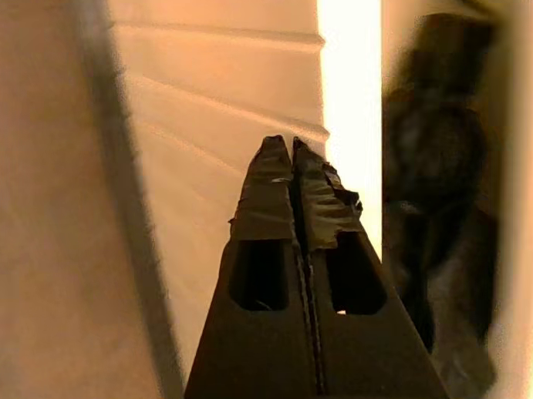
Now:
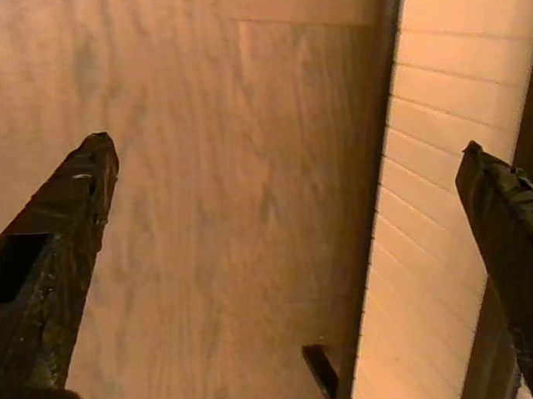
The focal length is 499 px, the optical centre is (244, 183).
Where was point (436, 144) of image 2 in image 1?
[169, 109]
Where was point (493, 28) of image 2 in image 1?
[169, 18]
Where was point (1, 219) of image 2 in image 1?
out of view
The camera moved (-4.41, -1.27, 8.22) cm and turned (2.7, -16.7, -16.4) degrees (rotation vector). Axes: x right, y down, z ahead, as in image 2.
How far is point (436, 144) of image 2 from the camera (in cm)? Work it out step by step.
In image 1: (169, 109)
Lens distortion: small
Without the rotation = (169, 109) rotated by (-2.7, 16.7, 16.4) degrees = (334, 135)
Disparity in x = 334 - 436 = -102 px
Pixels from centre = 334 - 244 = 90 px
Depth = (focal length * move right - pixels from centre * move ahead) / disparity = (499 * (-4.41) - 90 * 8.22) / (-102) = (-2200.59 - 739.8) / (-102) = -2940.39 / (-102) = 28.8 cm
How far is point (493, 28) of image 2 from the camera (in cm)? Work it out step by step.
In image 1: (169, 18)
Lens distortion: small
Without the rotation = (169, 18) rotated by (-2.7, 16.7, 16.4) degrees = (360, 48)
Disparity in x = 360 - 493 = -133 px
Pixels from centre = 360 - 244 = 116 px
Depth = (focal length * move right - pixels from centre * move ahead) / disparity = (499 * (-4.41) - 116 * 8.22) / (-133) = (-2200.59 - 953.52) / (-133) = -3154.11 / (-133) = 23.7 cm
